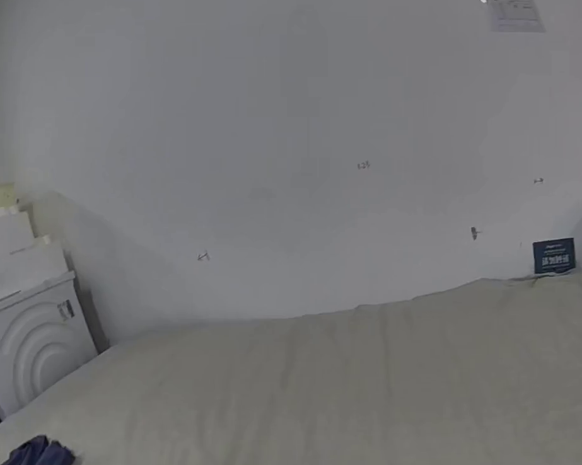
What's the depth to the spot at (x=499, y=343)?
26 in.
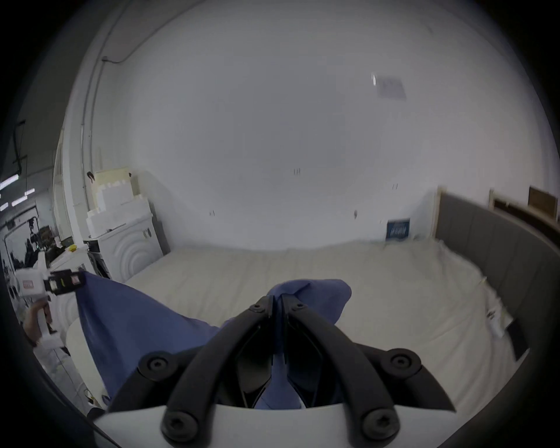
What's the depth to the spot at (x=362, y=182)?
36 in.
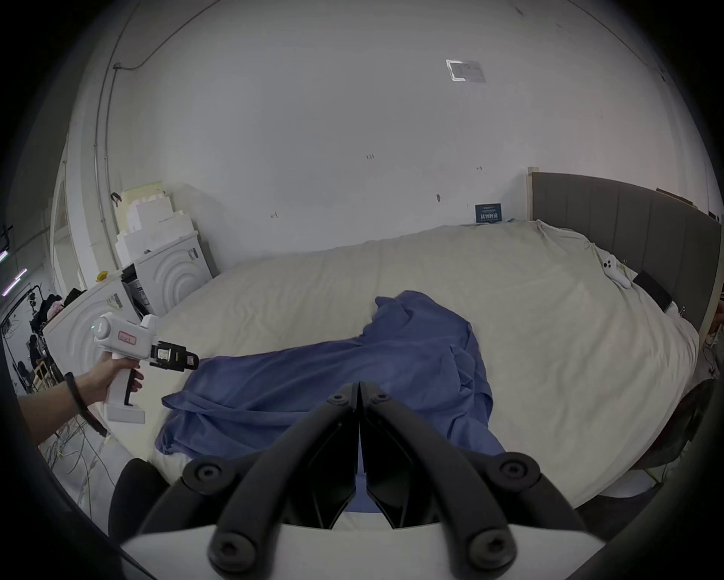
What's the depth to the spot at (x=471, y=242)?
32 in.
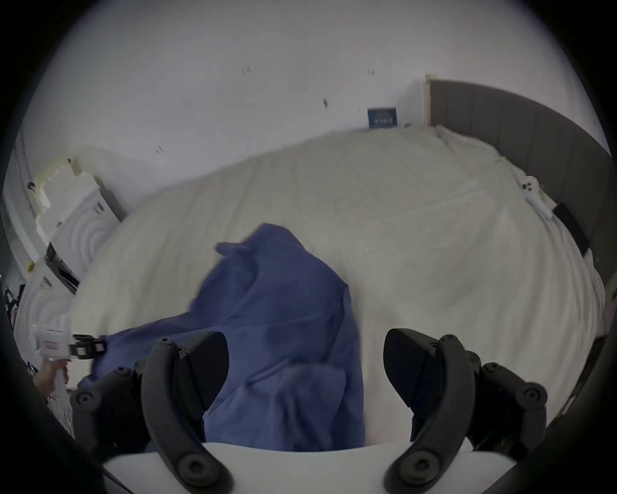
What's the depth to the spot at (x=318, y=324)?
8 in.
